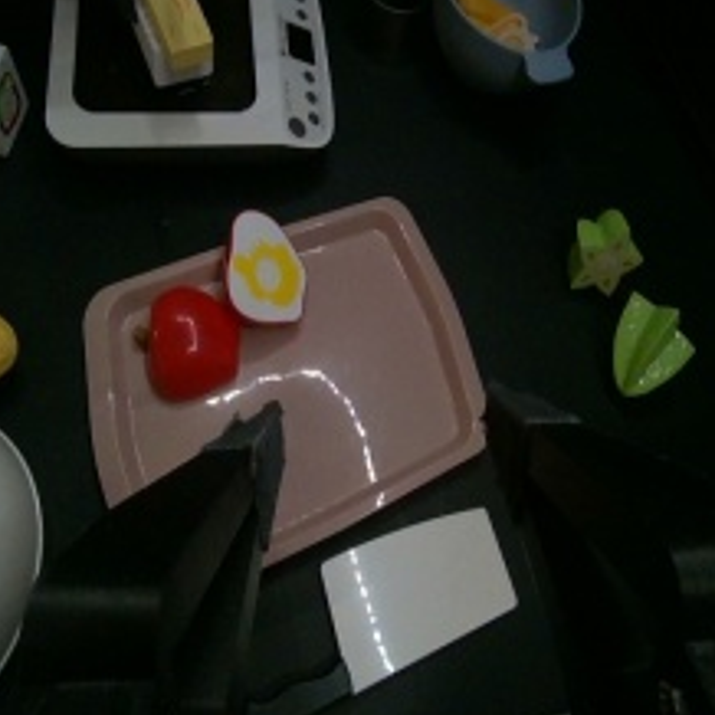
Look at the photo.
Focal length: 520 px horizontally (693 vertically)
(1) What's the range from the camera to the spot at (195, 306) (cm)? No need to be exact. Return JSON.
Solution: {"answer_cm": 29}
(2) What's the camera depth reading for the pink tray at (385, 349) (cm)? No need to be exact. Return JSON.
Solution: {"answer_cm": 33}
